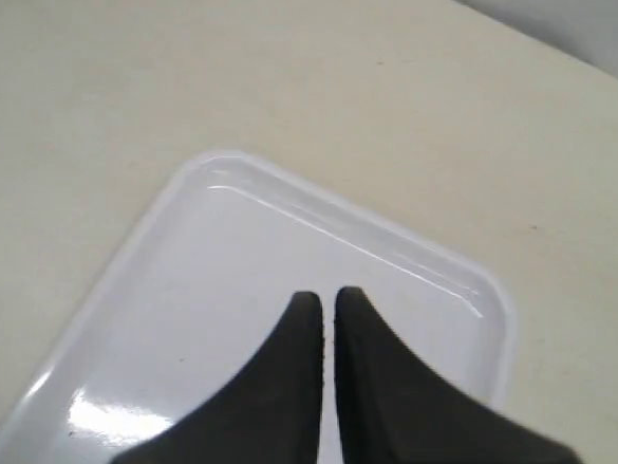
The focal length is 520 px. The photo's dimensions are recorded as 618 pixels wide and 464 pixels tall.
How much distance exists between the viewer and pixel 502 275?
31.4cm

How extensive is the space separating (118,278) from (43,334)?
39mm

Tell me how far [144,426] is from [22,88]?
0.192m

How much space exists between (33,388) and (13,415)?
0.040ft

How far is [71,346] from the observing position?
0.231m

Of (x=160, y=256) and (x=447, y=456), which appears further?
(x=160, y=256)

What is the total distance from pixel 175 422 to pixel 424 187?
0.642ft

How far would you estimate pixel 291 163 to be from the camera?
311mm

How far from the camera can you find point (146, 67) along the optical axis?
0.316 m

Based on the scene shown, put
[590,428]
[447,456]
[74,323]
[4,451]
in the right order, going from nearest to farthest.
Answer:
[447,456], [4,451], [74,323], [590,428]

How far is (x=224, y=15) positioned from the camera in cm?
35.0

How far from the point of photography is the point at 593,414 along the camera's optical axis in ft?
0.944

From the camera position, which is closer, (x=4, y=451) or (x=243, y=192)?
(x=4, y=451)

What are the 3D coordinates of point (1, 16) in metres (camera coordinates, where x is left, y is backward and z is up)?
(0.180, -0.301, 0.126)

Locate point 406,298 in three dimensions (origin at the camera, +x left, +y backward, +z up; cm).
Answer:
(-5.3, -28.8, -3.6)

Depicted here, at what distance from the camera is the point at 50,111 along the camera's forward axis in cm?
28.6

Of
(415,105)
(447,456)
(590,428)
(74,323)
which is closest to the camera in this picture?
(447,456)

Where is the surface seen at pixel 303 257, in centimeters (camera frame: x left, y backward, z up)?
(0.3, -28.4, -1.4)

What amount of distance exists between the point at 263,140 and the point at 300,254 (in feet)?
0.255

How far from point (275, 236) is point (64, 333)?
0.111 meters

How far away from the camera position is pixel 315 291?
279mm

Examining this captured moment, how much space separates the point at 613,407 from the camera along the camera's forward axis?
0.958 ft

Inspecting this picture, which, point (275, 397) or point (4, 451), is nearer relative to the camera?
point (275, 397)
